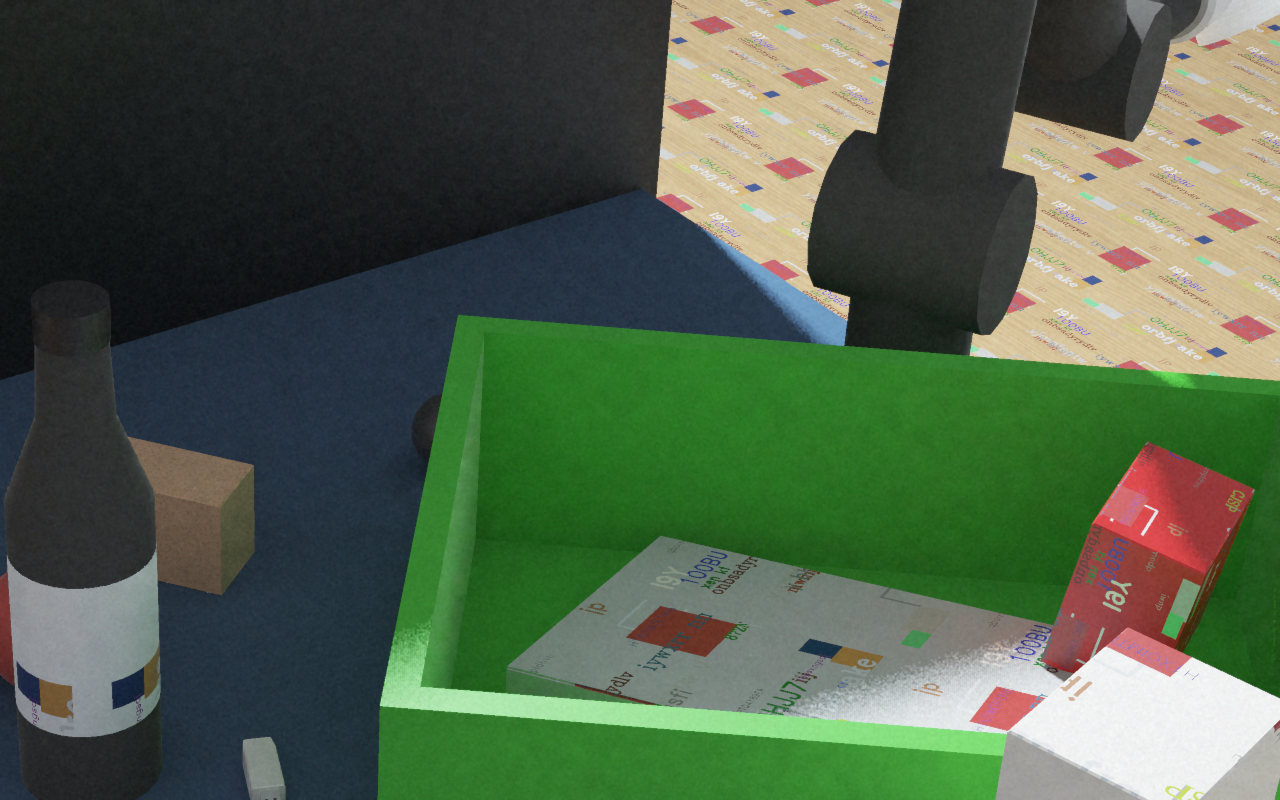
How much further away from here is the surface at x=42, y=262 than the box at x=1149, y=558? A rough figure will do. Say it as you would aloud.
one foot
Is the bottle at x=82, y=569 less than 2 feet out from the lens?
nope
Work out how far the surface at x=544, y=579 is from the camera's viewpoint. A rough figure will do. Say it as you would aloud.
four feet
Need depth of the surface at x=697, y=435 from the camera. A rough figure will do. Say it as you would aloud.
four feet
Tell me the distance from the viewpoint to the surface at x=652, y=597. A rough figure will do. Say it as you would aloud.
four feet
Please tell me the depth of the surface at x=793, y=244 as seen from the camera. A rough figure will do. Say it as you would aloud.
twelve feet
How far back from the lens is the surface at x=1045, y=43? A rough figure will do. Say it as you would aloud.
five feet
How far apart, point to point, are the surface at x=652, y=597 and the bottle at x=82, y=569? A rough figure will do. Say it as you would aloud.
one foot
